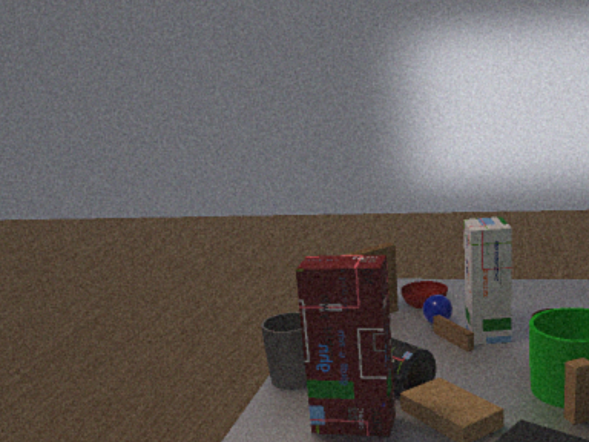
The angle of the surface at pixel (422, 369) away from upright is 0°.
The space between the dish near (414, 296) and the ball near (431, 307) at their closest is 2.8 centimeters.
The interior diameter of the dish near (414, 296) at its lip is 6.5 centimeters.
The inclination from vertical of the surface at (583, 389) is 0°.
